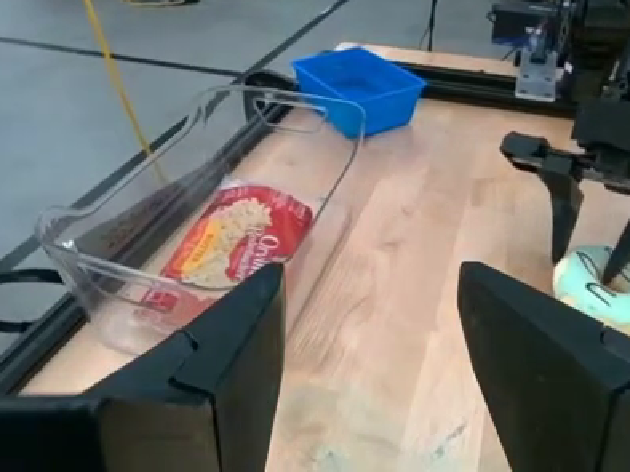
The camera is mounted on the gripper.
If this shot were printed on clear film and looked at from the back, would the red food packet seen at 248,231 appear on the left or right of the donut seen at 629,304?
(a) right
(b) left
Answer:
(a)
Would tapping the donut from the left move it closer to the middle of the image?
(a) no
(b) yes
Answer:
(a)
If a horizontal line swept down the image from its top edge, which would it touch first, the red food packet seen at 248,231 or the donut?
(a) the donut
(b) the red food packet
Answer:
(b)
